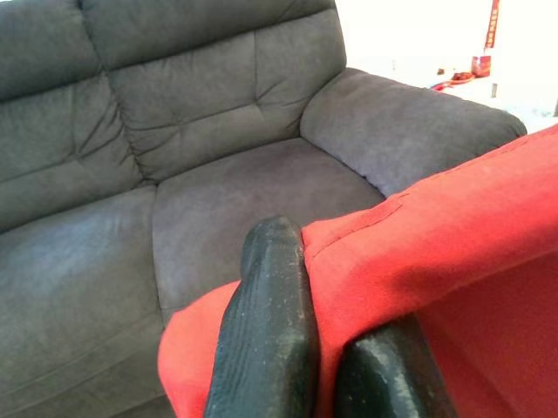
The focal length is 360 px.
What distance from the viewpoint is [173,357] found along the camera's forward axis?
8.7 cm

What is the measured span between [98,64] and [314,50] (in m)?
0.561

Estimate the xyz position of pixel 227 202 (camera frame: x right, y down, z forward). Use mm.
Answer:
(-109, -9, 725)

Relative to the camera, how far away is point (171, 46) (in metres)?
0.902

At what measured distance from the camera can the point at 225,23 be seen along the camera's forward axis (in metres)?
0.909

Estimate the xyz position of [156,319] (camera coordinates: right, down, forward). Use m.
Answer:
(-0.206, 0.186, 0.581)

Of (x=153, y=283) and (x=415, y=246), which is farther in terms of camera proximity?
(x=153, y=283)

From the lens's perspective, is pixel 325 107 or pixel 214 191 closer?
pixel 214 191

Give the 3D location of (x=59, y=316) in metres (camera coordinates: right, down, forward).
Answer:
(-0.361, 0.180, 0.573)

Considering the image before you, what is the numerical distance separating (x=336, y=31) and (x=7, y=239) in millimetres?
1000

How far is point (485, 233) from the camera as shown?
0.185 ft

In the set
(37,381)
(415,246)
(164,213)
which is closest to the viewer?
(415,246)

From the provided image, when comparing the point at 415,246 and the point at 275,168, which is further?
the point at 275,168

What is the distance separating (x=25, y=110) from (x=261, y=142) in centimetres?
59.4

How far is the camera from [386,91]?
2.661 feet

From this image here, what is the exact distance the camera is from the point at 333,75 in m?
1.001

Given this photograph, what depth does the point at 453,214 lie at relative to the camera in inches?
2.31

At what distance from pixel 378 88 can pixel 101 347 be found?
0.776 metres

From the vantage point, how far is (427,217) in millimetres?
61

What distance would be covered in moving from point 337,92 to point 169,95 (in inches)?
17.23

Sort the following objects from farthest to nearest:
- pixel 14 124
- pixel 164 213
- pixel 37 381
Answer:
pixel 14 124
pixel 164 213
pixel 37 381

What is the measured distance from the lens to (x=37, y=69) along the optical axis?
85.8 cm

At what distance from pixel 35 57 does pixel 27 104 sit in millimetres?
116
